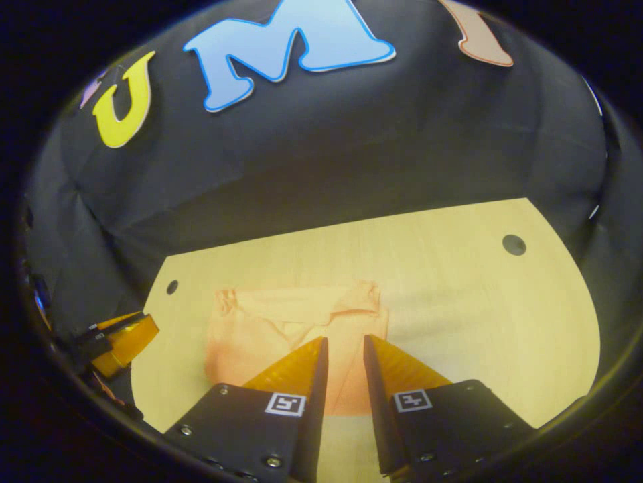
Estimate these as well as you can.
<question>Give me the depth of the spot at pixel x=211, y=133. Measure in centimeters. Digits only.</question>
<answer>35.6</answer>
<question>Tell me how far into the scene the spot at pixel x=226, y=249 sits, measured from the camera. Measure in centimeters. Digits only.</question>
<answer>56.5</answer>
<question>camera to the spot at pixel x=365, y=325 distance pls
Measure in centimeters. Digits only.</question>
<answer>29.8</answer>
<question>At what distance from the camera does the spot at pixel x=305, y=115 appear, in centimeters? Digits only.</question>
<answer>32.1</answer>
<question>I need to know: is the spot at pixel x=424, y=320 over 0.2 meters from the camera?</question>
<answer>yes</answer>
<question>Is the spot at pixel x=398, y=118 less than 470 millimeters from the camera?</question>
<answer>yes</answer>
